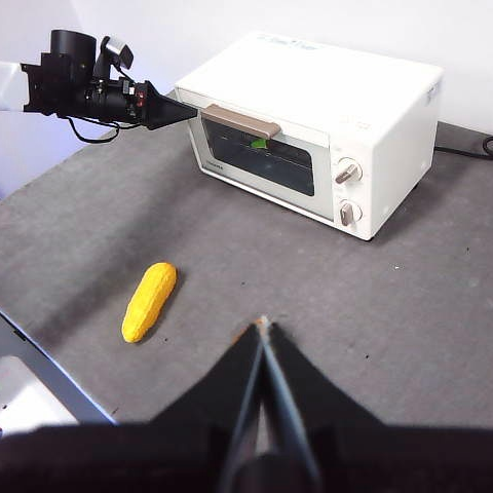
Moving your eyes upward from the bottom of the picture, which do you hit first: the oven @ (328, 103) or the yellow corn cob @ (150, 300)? The yellow corn cob
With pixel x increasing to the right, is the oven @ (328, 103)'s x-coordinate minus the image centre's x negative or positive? Positive
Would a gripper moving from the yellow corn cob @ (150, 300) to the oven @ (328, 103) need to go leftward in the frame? No
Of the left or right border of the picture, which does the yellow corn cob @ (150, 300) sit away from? Right
